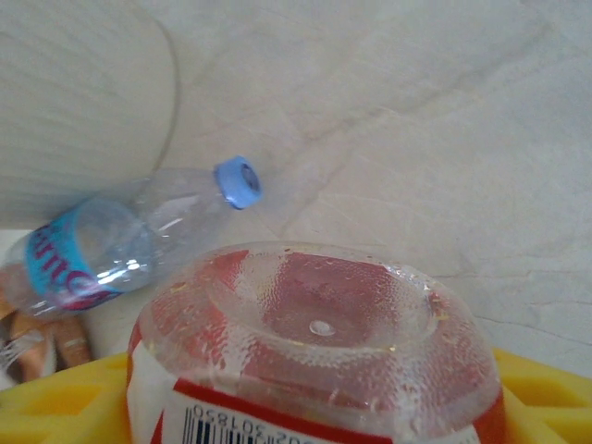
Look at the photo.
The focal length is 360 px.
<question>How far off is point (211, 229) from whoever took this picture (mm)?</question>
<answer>274 millimeters</answer>
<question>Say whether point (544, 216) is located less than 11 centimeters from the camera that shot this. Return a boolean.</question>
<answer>false</answer>
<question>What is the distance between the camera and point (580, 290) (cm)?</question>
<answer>18.6 centimeters</answer>
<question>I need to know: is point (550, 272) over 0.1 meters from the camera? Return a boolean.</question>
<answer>true</answer>
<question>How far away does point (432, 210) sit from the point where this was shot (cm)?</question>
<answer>21.7 centimeters</answer>
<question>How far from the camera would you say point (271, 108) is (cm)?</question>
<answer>26.6 centimeters</answer>
